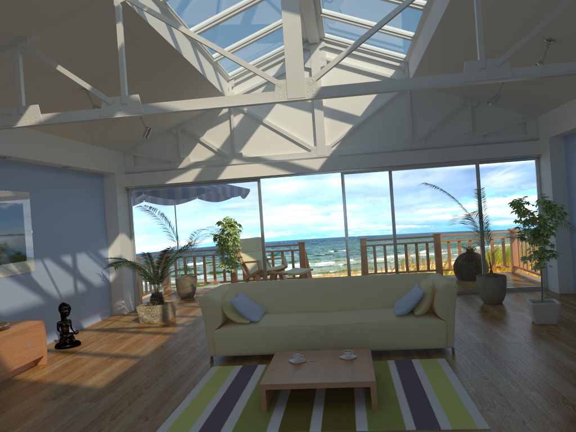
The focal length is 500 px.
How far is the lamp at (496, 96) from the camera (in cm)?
625.0
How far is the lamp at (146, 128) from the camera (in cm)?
678.2
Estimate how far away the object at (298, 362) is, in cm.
392.6
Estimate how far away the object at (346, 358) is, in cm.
393.4
